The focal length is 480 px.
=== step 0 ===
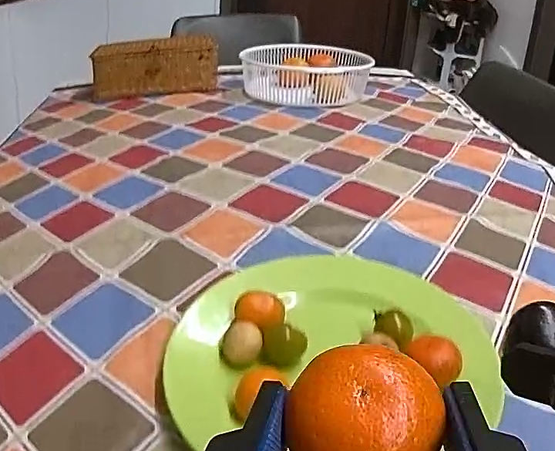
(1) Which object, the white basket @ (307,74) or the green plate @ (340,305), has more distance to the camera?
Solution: The white basket.
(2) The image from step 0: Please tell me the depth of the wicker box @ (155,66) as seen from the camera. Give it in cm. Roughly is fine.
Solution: ~88 cm.
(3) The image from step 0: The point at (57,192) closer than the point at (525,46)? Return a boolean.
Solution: True
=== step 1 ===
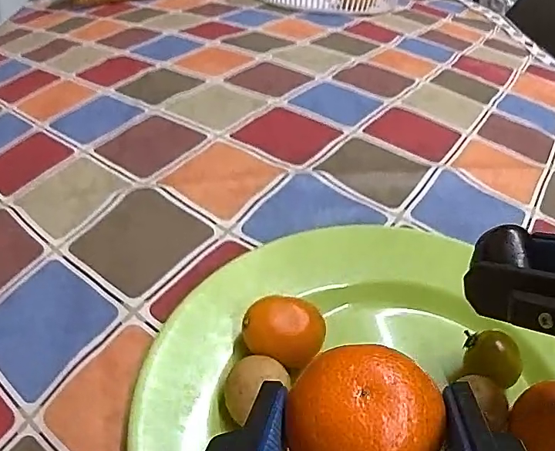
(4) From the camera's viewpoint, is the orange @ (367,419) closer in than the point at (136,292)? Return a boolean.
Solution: True
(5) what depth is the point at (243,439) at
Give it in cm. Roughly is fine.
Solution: ~10 cm.
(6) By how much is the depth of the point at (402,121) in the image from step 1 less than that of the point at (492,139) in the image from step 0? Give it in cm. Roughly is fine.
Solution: 34 cm.
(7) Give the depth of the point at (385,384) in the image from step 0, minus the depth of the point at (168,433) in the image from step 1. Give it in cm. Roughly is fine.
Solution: -6 cm.
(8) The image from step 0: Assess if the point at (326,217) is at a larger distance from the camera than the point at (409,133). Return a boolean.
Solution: False
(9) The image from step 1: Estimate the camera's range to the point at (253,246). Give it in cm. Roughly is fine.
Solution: ~27 cm.
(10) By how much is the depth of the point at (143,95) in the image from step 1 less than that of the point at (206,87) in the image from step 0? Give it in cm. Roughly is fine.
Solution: 51 cm.
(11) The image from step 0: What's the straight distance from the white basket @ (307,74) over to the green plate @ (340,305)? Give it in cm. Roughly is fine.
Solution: ~56 cm.
